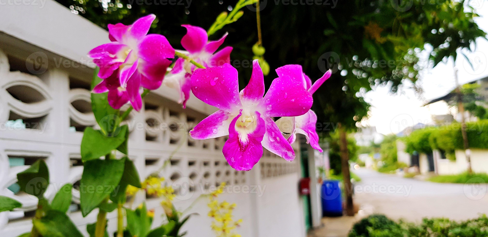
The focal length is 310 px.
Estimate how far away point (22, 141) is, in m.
0.24
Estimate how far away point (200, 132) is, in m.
0.17
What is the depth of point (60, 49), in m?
0.24
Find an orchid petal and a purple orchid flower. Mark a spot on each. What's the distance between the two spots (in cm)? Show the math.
Orchid petal: at (244, 145), depth: about 16.9 cm
Purple orchid flower: at (247, 112), depth: about 17.2 cm
Difference in the image plane: about 1.8 cm
Depth difference = 17.2 - 16.9 = 0.3 cm
Straight-line distance = sqrt(difference in the image plane^2 + depth difference^2) = sqrt(1.8^2 + 0.3^2) = 1.8 cm
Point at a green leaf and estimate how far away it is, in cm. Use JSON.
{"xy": [103, 107], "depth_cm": 21.6}
